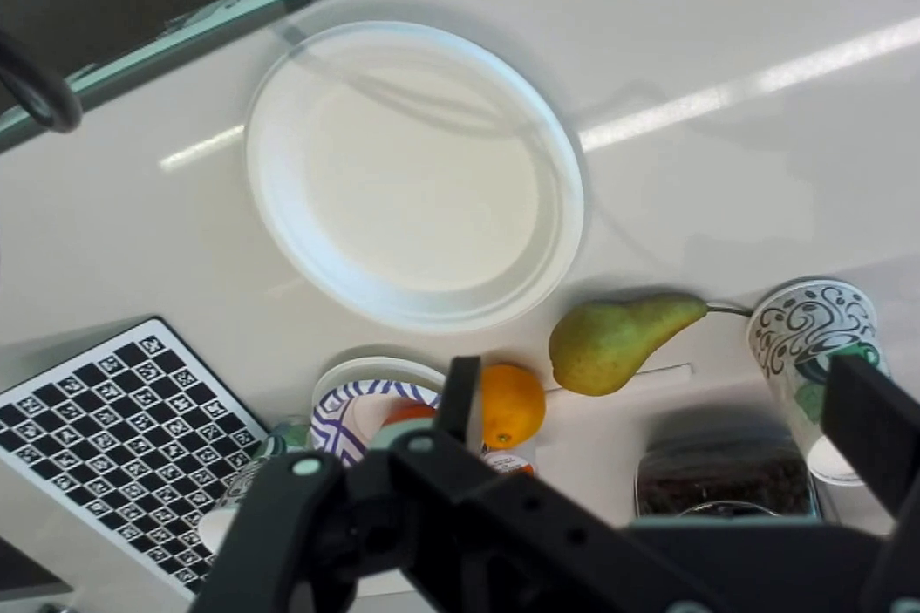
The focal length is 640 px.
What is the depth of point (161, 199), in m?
0.461
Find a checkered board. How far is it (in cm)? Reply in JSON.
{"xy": [124, 428], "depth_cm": 57.4}
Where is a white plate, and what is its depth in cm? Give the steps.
Position in the image: (414, 165)
Opposite edges: (256, 97), (574, 256)
Size in the image = sqrt((574 - 256)**2 + (256 - 97)**2) = 356 px
True size ~ 22.1 cm
Distance = focal length * true size / size in the image = 640 * 22.1 / 356 = 39.7 cm
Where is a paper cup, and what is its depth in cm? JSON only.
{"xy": [814, 322], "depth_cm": 41.5}
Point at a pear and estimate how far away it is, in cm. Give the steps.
Position in the image: (608, 332)
Opposite edges: (557, 381), (659, 294)
Size in the image = sqrt((659 - 557)**2 + (381 - 294)**2) = 134 px
True size ~ 9.6 cm
Distance = focal length * true size / size in the image = 640 * 9.6 / 134 = 45.9 cm
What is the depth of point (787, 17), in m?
0.343
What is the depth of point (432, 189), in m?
0.431
